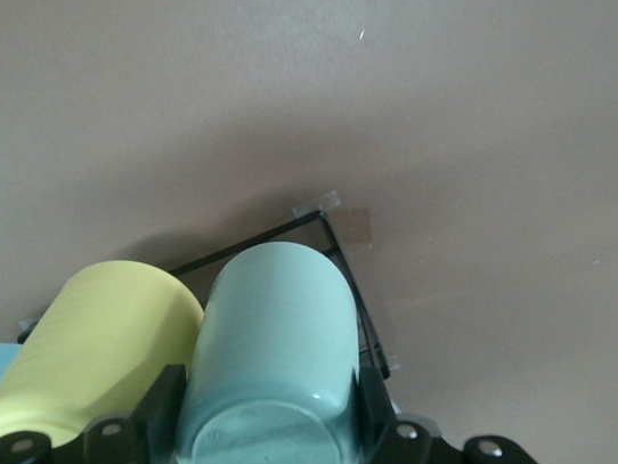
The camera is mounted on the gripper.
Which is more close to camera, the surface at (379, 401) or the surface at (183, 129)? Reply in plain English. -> Should be the surface at (379, 401).
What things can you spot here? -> I can see a yellow cup, a light teal cup, a bit of something blue at the left edge, a thin black frame, some pieces of tape and black gripper parts.
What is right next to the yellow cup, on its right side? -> A light teal cup
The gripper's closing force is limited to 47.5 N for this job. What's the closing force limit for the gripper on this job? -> The gripper's closing force is limited to 47.5 N.
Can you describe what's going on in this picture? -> A yellow cup and a light teal cup sit side by side in front of a plain greyish wall or surface, with a thin black frame behind them. Black gripper parts with round metal fasteners show along the bottom edge. Pieces of tape are stuck near the frame, and soft shadows fall on the surface.
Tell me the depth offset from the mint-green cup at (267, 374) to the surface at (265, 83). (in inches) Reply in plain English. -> My estimate is 4.9 in.
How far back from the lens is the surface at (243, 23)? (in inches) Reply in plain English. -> 9.8 in, roughly.
